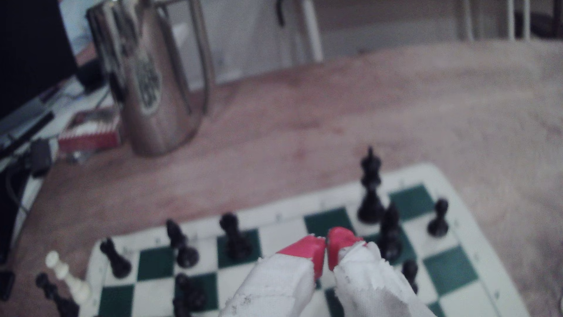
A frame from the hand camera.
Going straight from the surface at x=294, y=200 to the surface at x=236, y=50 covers 400 mm.
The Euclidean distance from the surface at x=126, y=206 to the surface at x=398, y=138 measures 300 mm.
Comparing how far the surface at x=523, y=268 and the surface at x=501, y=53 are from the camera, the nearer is the surface at x=523, y=268.
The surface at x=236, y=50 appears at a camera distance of 623 mm.
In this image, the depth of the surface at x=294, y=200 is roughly 323 mm.
